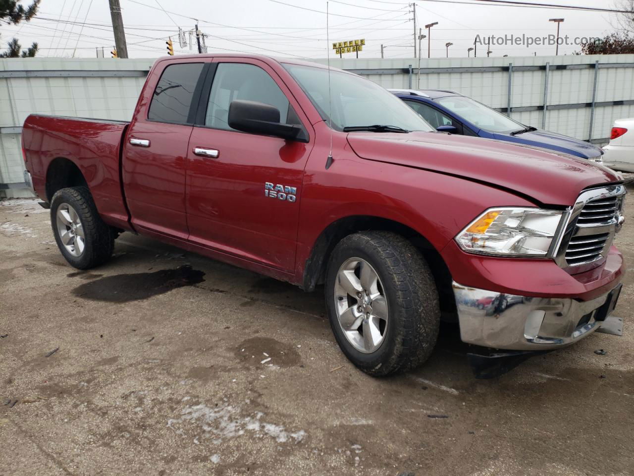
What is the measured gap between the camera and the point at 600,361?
9.88 feet

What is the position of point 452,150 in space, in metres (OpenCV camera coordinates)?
(0.70, -0.45, 2.58)

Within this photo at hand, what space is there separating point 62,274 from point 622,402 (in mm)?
4546

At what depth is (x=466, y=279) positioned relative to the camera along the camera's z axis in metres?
2.32

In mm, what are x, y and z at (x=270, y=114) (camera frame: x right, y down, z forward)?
(-266, -707, 2873)

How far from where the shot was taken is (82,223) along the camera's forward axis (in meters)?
4.55

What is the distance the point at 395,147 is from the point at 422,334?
0.99 meters

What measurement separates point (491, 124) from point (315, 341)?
467 cm

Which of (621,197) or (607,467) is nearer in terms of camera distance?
(607,467)

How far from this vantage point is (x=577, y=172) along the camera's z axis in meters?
2.43

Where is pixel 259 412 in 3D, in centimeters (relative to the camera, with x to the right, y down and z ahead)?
(-29, 87, 250)

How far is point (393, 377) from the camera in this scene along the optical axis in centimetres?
278

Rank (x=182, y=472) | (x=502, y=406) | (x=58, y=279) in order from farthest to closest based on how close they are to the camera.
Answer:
(x=58, y=279), (x=502, y=406), (x=182, y=472)

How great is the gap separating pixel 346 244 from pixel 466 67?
11123 mm

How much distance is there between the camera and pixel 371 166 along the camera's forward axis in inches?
105

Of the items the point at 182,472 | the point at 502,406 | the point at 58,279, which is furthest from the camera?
the point at 58,279

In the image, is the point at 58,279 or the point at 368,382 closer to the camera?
the point at 368,382

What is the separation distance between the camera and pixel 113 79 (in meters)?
9.59

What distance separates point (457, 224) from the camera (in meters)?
2.32

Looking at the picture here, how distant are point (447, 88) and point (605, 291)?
1079 cm

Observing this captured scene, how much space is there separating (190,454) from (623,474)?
1824mm

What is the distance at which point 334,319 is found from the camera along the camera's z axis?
2.97m

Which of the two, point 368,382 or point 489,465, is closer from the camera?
point 489,465
